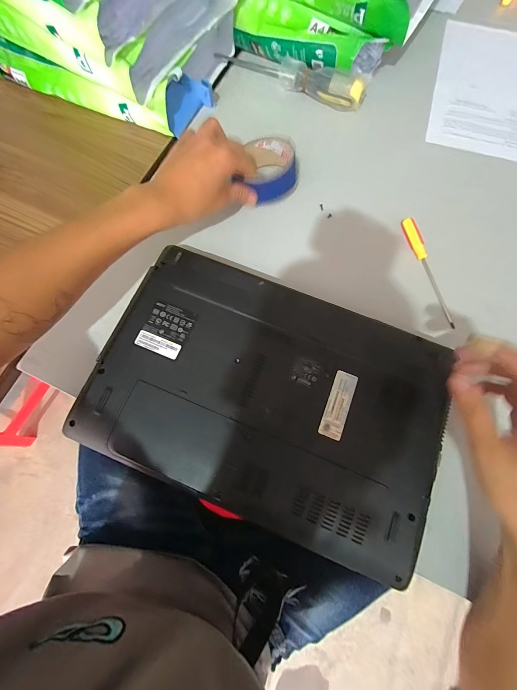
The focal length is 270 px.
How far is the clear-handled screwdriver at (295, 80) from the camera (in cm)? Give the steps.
Edge pixels: (214, 55), (365, 95)
True size across the view ≈ 24.9 cm
Size in the image = √((365 − 214)² + (95 − 55)²) = 156 px
Distance = focal length × true size / size in the image = 270 × 24.9 / 156 = 43.1 cm
